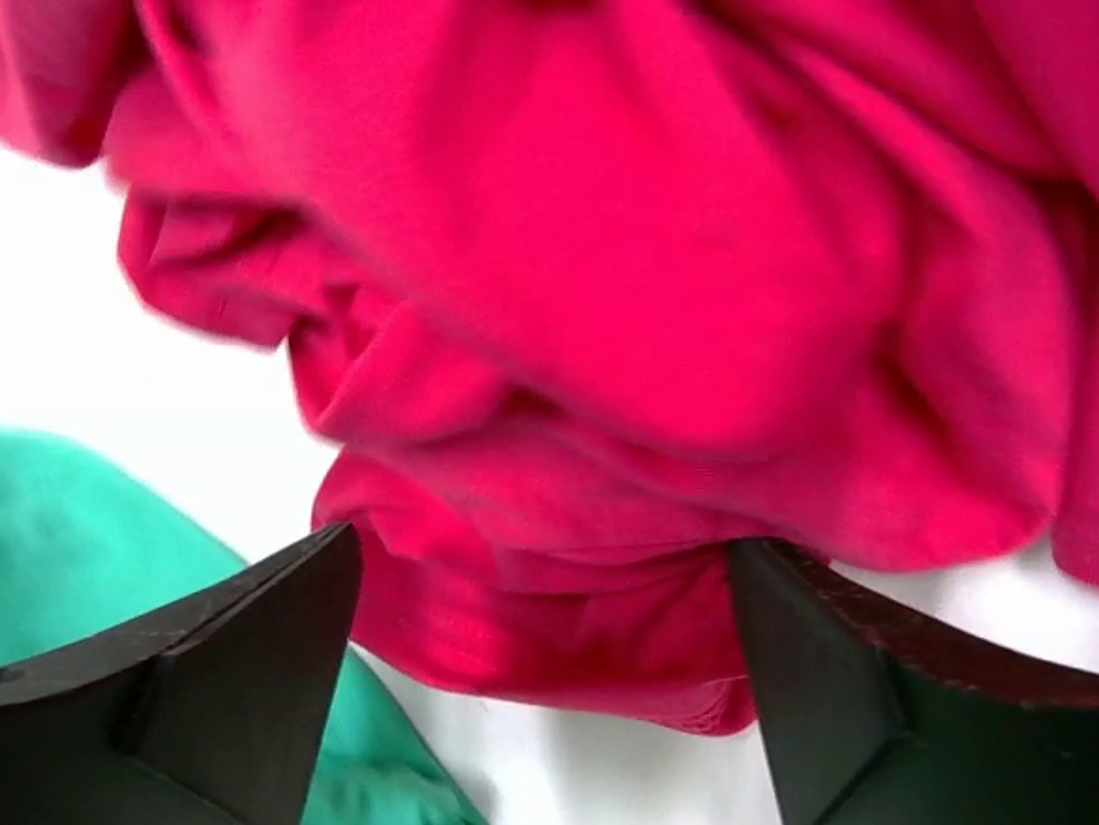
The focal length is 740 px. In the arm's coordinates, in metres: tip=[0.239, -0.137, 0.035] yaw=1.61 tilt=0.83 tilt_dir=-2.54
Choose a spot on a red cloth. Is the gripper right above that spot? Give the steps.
Red cloth: at (631, 282)
Spot straight below the gripper: (539, 540)
Offset right in the picture ≈ 0.035 m
Offset up in the picture ≈ 0.050 m
Picture right, in the arm's axes = (cos(yaw), sin(yaw)) = (cos(1.61), sin(1.61)) = (-0.039, 0.999)
Picture up, in the arm's axes = (-sin(yaw), cos(yaw)) = (-0.999, -0.039)
Move = offset right × picture right + offset up × picture up = 0.035 × (-0.039, 0.999) + 0.050 × (-0.999, -0.039) = (-0.051, 0.033) m
Goal = tip + move = (0.239, -0.137) + (-0.051, 0.033) = (0.188, -0.104) m
Distance to move = √((-0.051)² + 0.033²) = 0.061 m
Lined up (within 0.02 m)? 0.061 ≥ 0.02, so no
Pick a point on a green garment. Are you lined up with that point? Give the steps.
Green garment: at (72, 552)
Spot straight below the gripper: (539, 540)
Offset right in the picture ≈ -0.214 m
Offset up in the picture ≈ -0.044 m
Picture right, in the arm's axes = (cos(yaw), sin(yaw)) = (cos(1.61), sin(1.61)) = (-0.039, 0.999)
Picture up, in the arm's axes = (-sin(yaw), cos(yaw)) = (-0.999, -0.039)
Move = offset right × picture right + offset up × picture up = -0.214 × (-0.039, 0.999) + (-0.044) × (-0.999, -0.039) = (0.052, -0.212) m
Goal = tip + move = (0.239, -0.137) + (0.052, -0.212) = (0.291, -0.349) m
Distance to move = √(0.052² + (-0.212)²) = 0.218 m
Lined up (within 0.02 m)? 0.218 ≥ 0.02, so no
